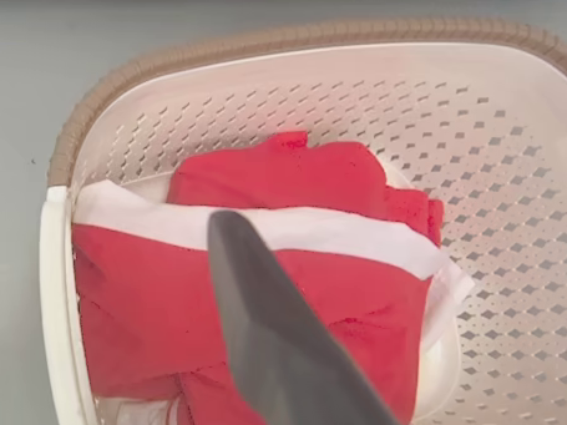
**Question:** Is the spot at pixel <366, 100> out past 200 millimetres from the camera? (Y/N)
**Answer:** Y

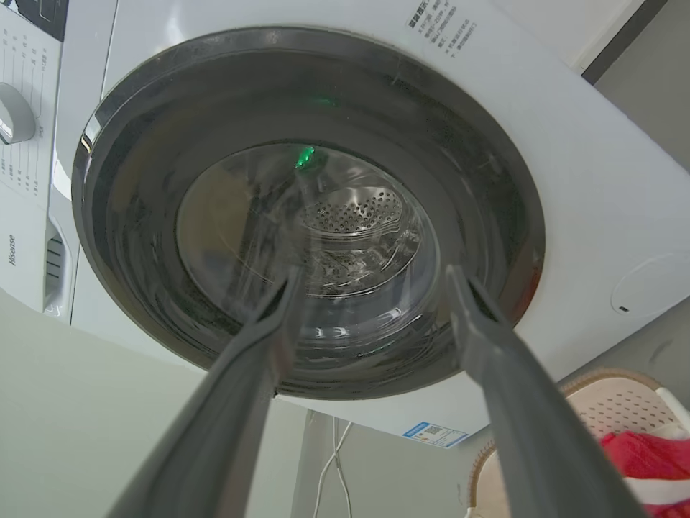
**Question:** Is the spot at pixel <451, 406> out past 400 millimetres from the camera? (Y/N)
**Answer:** Y

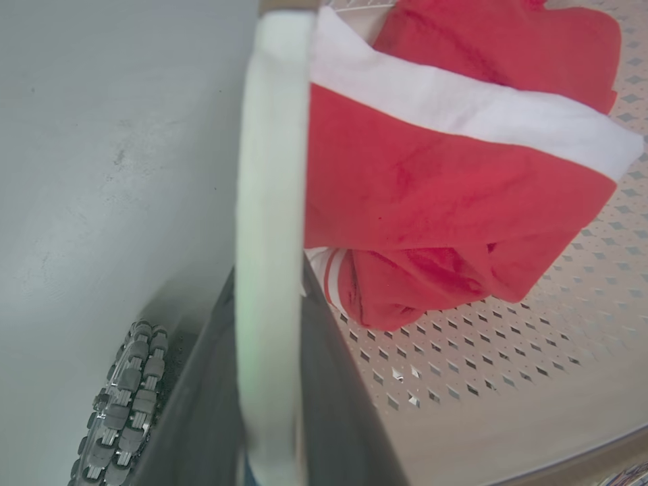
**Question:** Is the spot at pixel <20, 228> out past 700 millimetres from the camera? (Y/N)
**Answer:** N

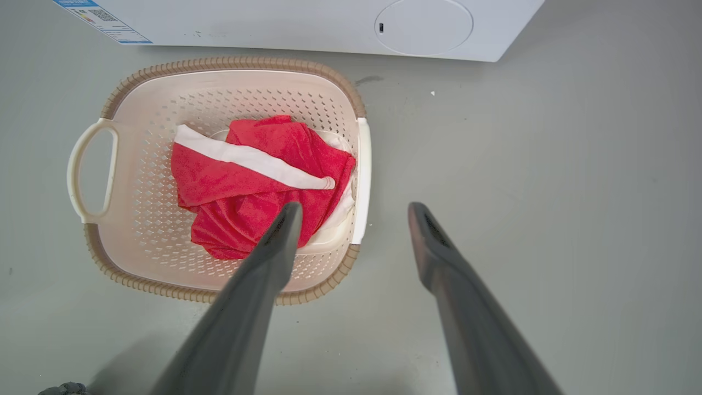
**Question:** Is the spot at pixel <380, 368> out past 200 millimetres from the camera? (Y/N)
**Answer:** Y

